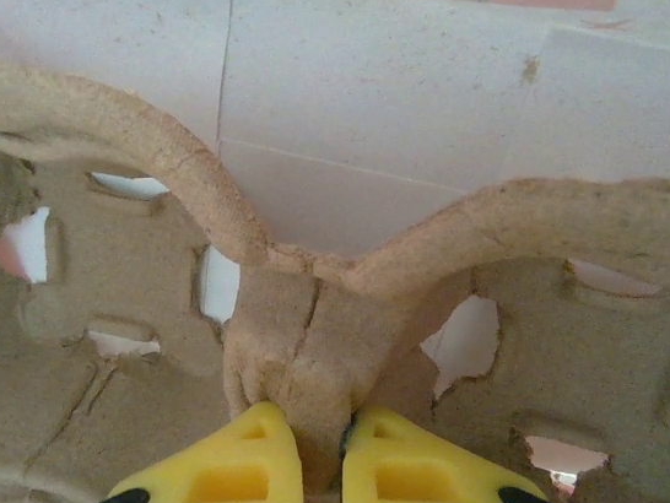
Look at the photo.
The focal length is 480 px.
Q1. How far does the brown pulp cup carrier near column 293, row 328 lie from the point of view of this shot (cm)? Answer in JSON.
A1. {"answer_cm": 7.9}

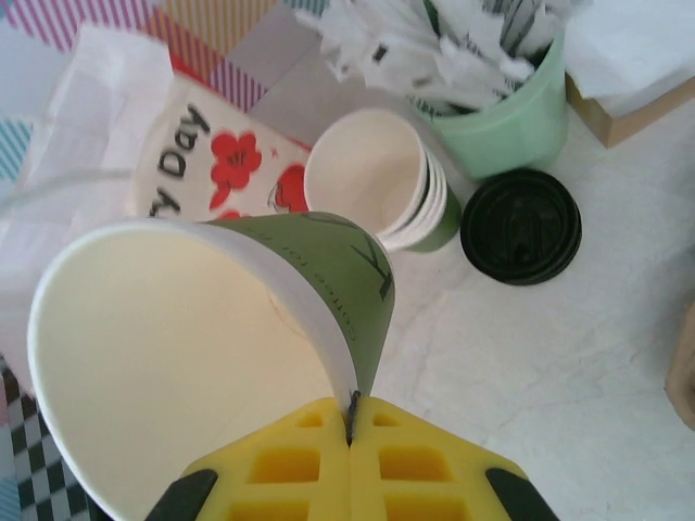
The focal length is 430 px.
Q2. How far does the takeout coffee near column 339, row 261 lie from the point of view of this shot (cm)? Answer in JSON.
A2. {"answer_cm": 12.0}

